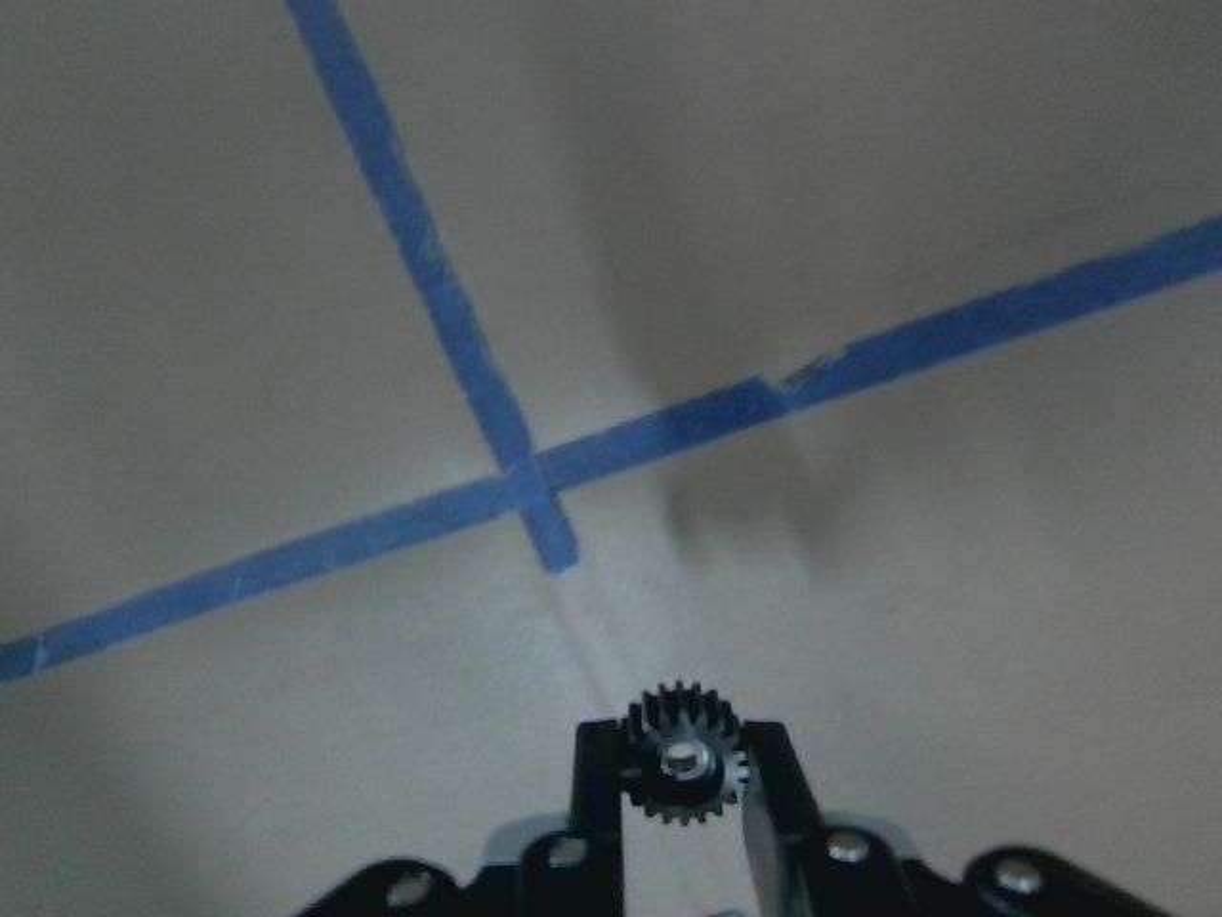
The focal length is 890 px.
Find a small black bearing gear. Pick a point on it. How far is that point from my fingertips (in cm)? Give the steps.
Where the fingertips would meet: at (680, 778), depth ≈ 16.0 cm
Small black bearing gear: at (684, 768), depth ≈ 14.5 cm
Ahead = object depth − fingertip depth = 14.5 − 16.0 = -1.5 cm
Right of the fingertips ≈ 0.0 cm
Down from the fingertips ≈ -0.7 cm
Straight-line distance = √(ahead² + right² + down²) = √((-1.5)² + 0.0² + (-0.7)²) = 1.7 cm
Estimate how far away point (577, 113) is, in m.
0.168
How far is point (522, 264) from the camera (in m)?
0.178
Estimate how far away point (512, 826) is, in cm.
21.4
